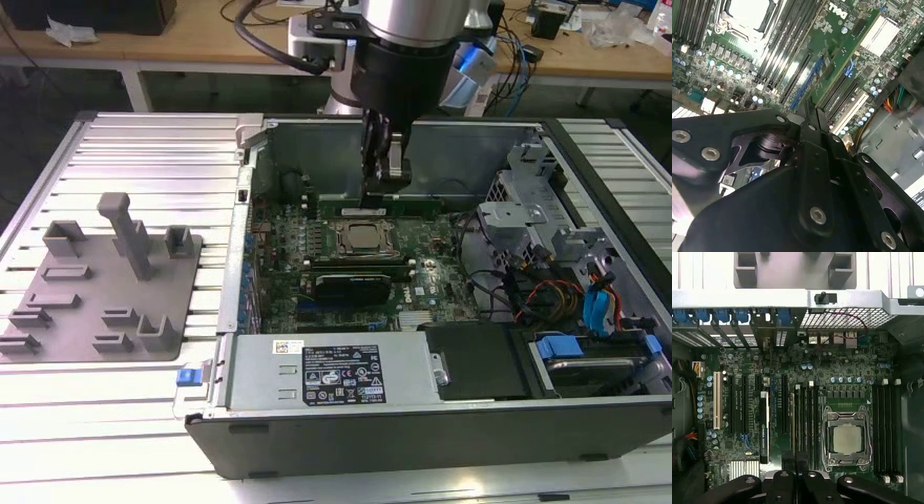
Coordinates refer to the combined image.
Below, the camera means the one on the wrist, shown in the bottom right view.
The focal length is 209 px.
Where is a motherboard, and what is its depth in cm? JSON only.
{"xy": [850, 389], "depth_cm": 32.9}
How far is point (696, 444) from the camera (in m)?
0.30
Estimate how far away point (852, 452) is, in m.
0.32
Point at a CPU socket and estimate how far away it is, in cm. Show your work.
Location: (847, 439)
Endpoints: (846, 412), (847, 465)
Span in the image = √((847 − 846)² + (465 − 412)²) = 53 px
Actual span ≈ 8.2 cm
Depth = focal length × actual span / span in the image = 209 × 8.2 / 53 = 32.3 cm
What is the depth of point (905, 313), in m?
0.20
